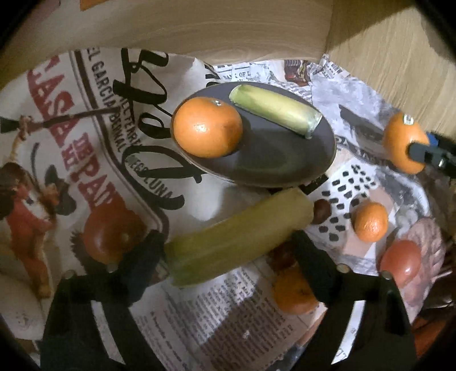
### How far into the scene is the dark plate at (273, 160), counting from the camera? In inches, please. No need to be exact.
7 inches

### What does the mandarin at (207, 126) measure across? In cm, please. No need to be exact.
6 centimeters

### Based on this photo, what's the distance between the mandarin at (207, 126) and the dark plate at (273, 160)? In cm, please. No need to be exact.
8 centimeters

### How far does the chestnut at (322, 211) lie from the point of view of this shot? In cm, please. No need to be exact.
14 centimeters

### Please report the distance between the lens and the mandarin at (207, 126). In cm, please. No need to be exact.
13 centimeters

